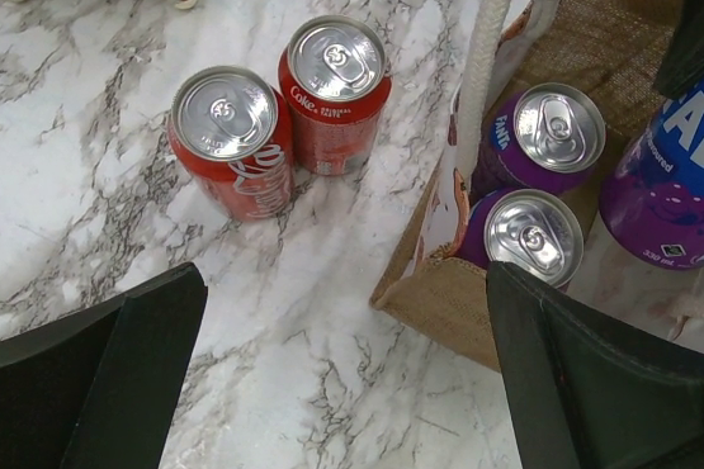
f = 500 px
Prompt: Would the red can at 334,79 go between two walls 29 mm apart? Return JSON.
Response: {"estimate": false}

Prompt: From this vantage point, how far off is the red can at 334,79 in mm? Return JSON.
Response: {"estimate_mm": 267}

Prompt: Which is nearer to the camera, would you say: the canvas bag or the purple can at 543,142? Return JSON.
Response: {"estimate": "purple can"}

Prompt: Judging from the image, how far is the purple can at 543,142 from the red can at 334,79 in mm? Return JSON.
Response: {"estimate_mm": 119}

